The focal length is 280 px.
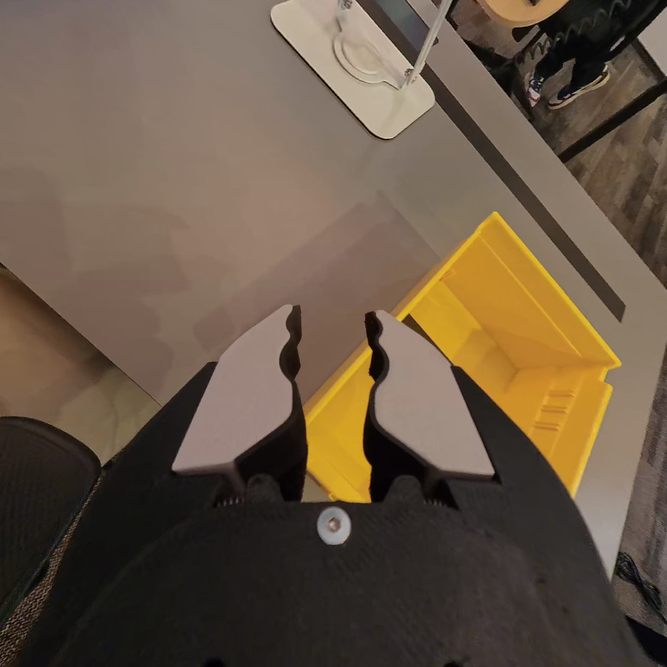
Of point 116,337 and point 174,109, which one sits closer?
point 116,337

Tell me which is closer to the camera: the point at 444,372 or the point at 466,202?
the point at 444,372

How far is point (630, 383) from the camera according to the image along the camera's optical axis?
463 millimetres

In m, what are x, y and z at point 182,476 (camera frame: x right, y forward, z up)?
(-0.032, 0.060, -0.031)

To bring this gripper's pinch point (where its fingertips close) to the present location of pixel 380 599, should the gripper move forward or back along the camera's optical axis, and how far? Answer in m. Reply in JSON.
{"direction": "back", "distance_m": 0.102}

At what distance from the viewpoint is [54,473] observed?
0.518 ft

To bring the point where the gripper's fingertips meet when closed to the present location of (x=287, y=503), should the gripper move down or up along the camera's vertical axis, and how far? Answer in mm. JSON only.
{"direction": "down", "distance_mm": 42}

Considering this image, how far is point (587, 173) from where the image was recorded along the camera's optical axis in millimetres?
1966

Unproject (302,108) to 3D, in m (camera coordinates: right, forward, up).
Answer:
(-0.040, 0.355, 0.286)

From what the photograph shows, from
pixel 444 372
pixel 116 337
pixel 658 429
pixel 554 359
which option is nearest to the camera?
pixel 444 372

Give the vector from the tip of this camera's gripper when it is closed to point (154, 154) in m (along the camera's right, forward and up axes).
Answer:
(-0.179, 0.136, 0.169)

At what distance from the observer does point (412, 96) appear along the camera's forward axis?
0.427 m

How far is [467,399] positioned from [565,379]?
33.6cm

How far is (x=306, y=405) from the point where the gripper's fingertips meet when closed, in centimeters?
14.6

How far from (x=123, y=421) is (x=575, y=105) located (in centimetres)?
328.7

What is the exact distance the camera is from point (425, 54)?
1.217 ft

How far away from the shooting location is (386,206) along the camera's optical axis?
0.369 meters

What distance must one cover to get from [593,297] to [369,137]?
1.508ft

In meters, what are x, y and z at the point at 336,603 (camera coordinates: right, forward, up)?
(0.000, 0.041, -0.039)

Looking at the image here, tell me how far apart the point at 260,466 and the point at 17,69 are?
42.4 cm

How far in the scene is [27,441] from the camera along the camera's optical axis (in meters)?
0.158

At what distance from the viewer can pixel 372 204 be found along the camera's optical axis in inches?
14.24

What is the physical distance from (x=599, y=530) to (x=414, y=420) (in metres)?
0.505

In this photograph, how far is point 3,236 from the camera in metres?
0.224

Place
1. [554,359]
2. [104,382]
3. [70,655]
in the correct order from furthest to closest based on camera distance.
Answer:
[554,359]
[104,382]
[70,655]

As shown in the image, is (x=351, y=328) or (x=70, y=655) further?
(x=351, y=328)

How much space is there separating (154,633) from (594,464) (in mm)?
551
